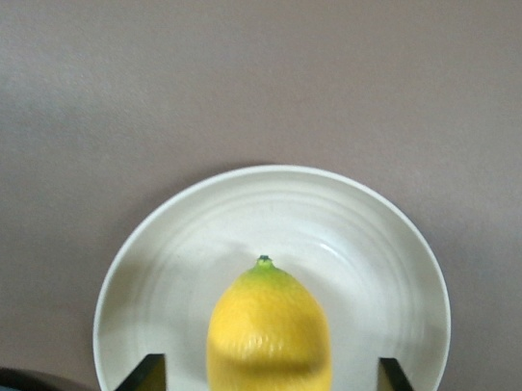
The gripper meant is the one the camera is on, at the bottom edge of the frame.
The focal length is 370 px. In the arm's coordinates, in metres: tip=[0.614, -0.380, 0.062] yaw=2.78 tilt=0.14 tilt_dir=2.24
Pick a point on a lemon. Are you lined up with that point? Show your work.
Lemon: pixel (269, 351)
Where the gripper would land: (272, 376)
Offset right in the image ≈ -0.001 m
Offset up in the image ≈ 0.011 m
Image right, in the arm's axes = (cos(yaw), sin(yaw)) = (cos(2.78), sin(2.78)) = (-0.935, 0.354)
Image up, in the arm's axes = (-sin(yaw), cos(yaw)) = (-0.354, -0.935)
Move = offset right * image right + offset up * image up = -0.001 * (-0.935, 0.354) + 0.011 * (-0.354, -0.935) = (-0.003, -0.011) m
Target = tip + move = (0.614, -0.380) + (-0.003, -0.011) = (0.611, -0.391) m
Distance to move = sqrt((-0.003)^2 + (-0.011)^2) = 0.011 m
Lined up (within 0.02 m)? 0.011 < 0.02, so yes
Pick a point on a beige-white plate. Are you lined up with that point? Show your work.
Beige-white plate: pixel (370, 250)
Where the gripper would land: (272, 376)
Offset right in the image ≈ 0.061 m
Offset up in the image ≈ 0.043 m
Image right, in the arm's axes = (cos(yaw), sin(yaw)) = (cos(2.78), sin(2.78)) = (-0.935, 0.354)
Image up, in the arm's axes = (-sin(yaw), cos(yaw)) = (-0.354, -0.935)
Move = offset right * image right + offset up * image up = 0.061 * (-0.935, 0.354) + 0.043 * (-0.354, -0.935) = (-0.072, -0.019) m
Target = tip + move = (0.614, -0.380) + (-0.072, -0.019) = (0.542, -0.399) m
Distance to move = sqrt((-0.072)^2 + (-0.019)^2) = 0.074 m
Lined up (within 0.02 m)? 0.074 >= 0.02, so no
